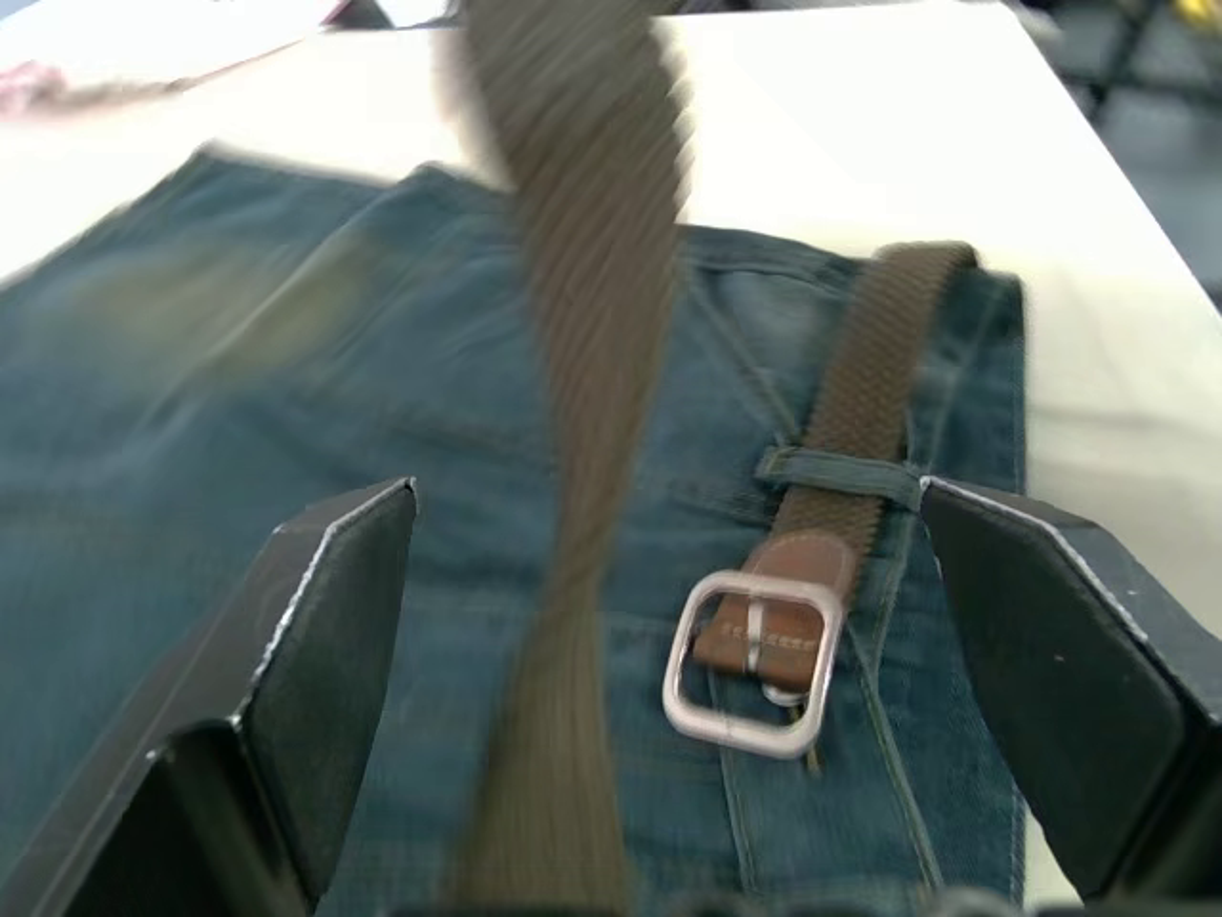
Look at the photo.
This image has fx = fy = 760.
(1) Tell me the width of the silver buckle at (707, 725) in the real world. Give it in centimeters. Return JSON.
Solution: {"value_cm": 4.0}
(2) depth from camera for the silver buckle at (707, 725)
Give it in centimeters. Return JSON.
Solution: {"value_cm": 18.5}
